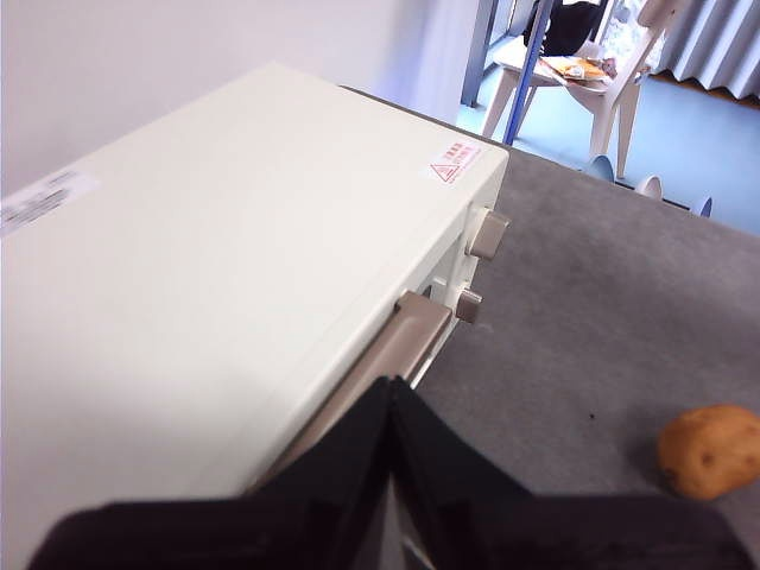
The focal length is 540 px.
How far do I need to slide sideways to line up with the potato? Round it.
right: 0.23 m
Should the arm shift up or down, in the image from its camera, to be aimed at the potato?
down
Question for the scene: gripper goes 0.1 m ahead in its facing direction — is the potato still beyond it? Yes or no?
yes
